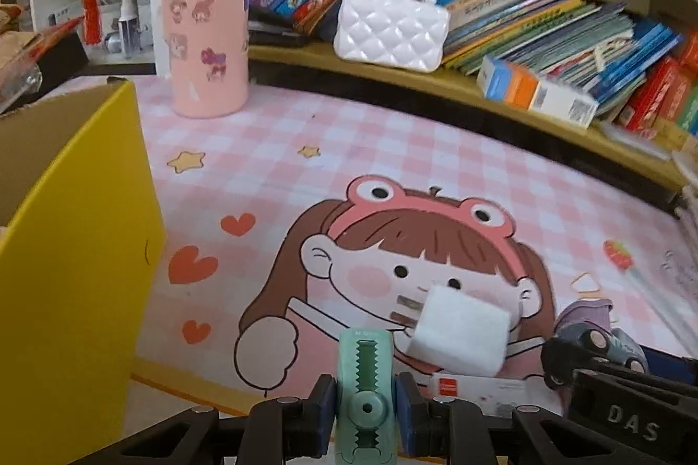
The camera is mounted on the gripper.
**Question:** 0.02 metres wide hole, the white charger @ (462, 334) pass or not
True or false?
**Answer:** False.

**Question:** Of the white charger @ (462, 334) and the mint green gadget @ (366, 426), which has the smaller depth?
**Answer:** The mint green gadget.

**Question:** I'm wondering how far the white charger @ (462, 334) is from the mint green gadget @ (366, 426).
**Answer:** About 0.091 metres.

